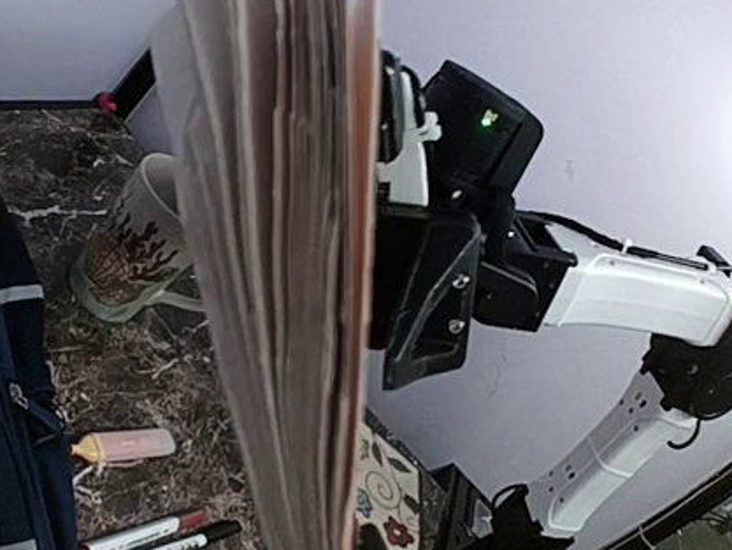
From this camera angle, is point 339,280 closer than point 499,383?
Yes

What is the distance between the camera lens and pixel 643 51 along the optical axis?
0.666m

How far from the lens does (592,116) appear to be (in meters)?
0.704

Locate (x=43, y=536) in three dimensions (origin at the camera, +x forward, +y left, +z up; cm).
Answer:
(28.1, 17.6, -15.0)

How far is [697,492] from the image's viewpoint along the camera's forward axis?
77.1 cm

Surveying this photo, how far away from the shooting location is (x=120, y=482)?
1.336ft

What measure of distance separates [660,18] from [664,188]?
21.5 centimetres

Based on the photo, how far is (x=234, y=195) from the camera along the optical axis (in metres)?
0.075

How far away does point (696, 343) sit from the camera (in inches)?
16.98

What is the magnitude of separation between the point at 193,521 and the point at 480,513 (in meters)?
0.504

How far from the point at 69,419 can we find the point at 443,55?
0.601 metres

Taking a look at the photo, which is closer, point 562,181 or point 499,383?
point 562,181

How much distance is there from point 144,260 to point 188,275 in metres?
0.198

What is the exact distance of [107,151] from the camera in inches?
27.31

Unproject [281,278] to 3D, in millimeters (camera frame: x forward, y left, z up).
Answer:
(74, 10, 0)

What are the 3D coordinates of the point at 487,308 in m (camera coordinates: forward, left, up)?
(0.357, -0.073, -0.020)

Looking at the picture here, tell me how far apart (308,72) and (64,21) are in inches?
25.58

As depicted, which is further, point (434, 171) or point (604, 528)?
point (604, 528)

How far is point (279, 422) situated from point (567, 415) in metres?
0.812

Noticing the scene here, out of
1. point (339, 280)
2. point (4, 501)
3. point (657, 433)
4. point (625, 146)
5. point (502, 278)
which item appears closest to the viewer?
point (339, 280)

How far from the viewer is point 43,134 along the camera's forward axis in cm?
59.9

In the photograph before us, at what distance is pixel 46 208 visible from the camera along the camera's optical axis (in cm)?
53.4

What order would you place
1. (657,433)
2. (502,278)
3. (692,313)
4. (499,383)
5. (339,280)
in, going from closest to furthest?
(339,280) → (502,278) → (692,313) → (657,433) → (499,383)
